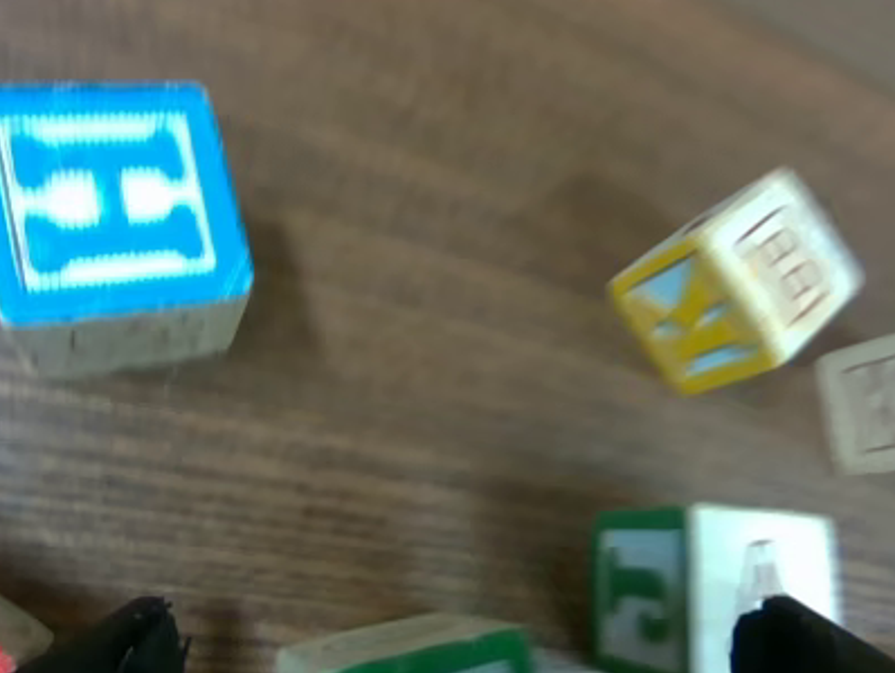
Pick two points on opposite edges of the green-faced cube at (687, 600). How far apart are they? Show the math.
Actual size ≈ 4.2 cm
Edge pixels: (594, 600), (837, 600)
Size in pixels = 837 − 594 = 243 px
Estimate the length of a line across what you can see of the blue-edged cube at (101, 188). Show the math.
Actual size ≈ 4.0 cm
Edge pixels: (79, 83), (140, 365)
Size in pixels = √((140 − 79)² + (365 − 83)²) = 289 px
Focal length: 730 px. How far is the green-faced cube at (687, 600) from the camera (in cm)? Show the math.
Distance = focal length × actual size ÷ size in pixels = 730 × 4.2 ÷ 243 = 12.6 cm
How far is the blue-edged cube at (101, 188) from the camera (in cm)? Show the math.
Distance = focal length × actual size ÷ size in pixels = 730 × 4.0 ÷ 289 = 10.1 cm
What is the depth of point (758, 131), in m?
0.193
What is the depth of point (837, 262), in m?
0.145
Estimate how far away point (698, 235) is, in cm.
13.4
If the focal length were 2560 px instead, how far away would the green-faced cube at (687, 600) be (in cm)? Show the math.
Distance = focal length × actual size ÷ size in pixels = 2560 × 4.2 ÷ 243 = 44.2 cm
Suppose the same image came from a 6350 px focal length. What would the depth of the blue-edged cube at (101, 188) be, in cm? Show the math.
Distance = focal length × actual size ÷ size in pixels = 6350 × 4.0 ÷ 289 = 87.9 cm
